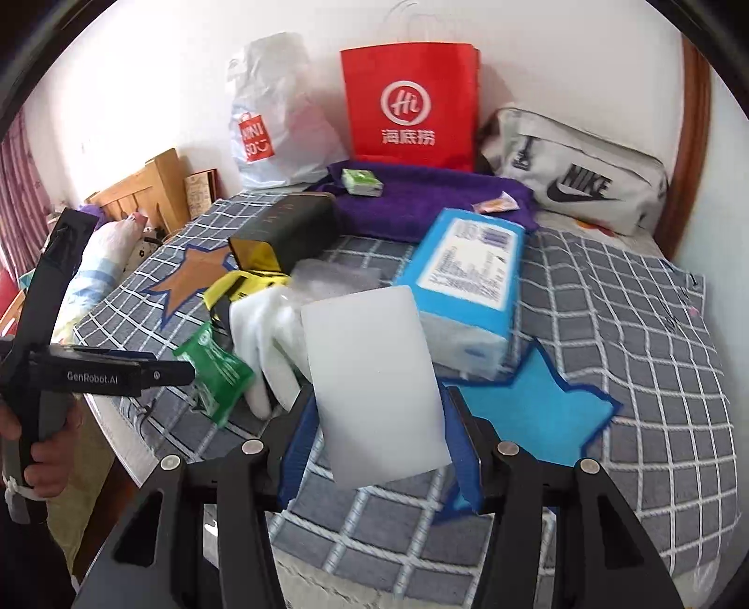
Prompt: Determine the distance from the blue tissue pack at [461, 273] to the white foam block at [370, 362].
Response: 130 mm

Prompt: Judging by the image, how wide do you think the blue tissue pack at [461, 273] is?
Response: 88 mm

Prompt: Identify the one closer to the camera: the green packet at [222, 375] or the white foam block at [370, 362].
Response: the white foam block

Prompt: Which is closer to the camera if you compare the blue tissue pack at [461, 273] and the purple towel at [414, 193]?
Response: the blue tissue pack

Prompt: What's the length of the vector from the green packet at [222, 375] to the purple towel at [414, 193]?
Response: 394 mm

